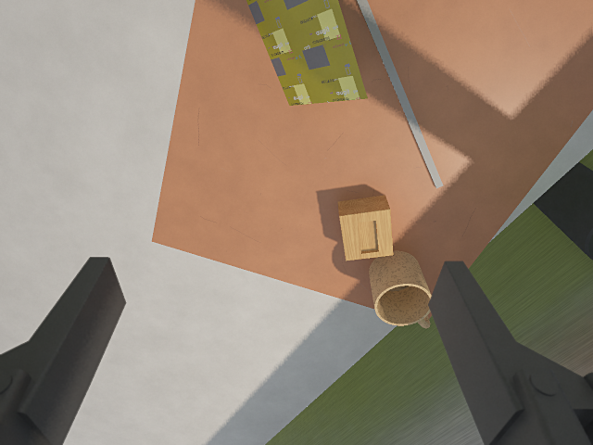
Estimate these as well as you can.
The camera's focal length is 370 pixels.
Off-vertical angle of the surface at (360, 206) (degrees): 0
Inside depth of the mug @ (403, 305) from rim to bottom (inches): 2.5
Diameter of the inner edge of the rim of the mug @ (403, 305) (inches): 2.7
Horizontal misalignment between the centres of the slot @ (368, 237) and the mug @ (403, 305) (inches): 3.8
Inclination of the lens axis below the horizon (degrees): 58
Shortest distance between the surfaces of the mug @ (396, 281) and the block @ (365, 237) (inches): 0.8
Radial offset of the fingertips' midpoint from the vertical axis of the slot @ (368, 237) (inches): 8.5
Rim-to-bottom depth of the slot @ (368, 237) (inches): 0.2
